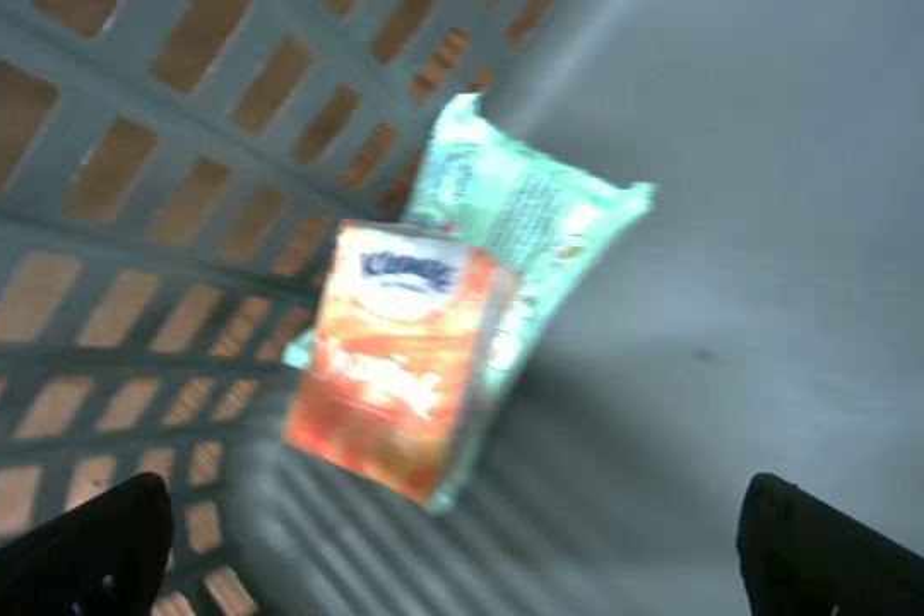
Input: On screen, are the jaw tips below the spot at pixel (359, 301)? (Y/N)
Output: Y
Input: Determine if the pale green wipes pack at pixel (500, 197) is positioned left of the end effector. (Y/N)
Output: N
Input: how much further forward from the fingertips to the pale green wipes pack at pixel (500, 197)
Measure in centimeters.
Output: 10.2 centimeters
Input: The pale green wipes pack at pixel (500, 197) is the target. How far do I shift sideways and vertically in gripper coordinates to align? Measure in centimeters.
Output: 1.7 centimeters right; 2.7 centimeters up
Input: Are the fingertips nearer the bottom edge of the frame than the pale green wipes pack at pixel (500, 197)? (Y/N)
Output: Y
